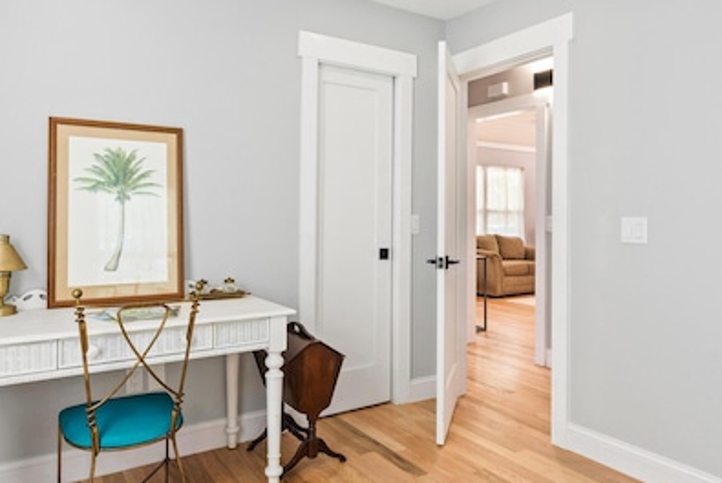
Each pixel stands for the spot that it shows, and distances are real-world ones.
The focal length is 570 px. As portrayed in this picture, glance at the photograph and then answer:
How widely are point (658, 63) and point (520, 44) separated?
82cm

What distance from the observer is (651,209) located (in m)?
2.57

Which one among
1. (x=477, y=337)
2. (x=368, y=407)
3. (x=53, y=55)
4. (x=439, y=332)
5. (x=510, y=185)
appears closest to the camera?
(x=53, y=55)

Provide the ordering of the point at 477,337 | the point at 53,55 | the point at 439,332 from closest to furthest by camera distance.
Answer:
the point at 53,55
the point at 439,332
the point at 477,337

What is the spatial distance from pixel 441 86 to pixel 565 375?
1.62m

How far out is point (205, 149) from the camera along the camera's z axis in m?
2.83

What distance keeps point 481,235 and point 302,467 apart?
6.92 m

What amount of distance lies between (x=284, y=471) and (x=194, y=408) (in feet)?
2.02

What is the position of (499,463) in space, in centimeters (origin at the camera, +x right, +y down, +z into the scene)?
(67, 106, 278)

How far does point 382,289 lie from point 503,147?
7.18 metres

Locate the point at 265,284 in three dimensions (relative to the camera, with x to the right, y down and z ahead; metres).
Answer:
(-0.51, 0.23, 3.03)

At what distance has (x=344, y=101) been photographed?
3.34 metres

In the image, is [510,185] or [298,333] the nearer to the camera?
[298,333]

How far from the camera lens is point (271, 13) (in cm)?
301

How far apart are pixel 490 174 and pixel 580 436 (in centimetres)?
738

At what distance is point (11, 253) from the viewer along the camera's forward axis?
88.0 inches

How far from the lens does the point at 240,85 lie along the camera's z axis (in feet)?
9.56

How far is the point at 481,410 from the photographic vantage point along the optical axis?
352cm

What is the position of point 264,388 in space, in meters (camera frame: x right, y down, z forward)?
(-0.52, 0.78, 3.06)

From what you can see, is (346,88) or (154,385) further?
(346,88)

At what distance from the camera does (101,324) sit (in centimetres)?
205

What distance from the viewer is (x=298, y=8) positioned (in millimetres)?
3095

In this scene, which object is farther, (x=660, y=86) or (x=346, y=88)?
(x=346, y=88)
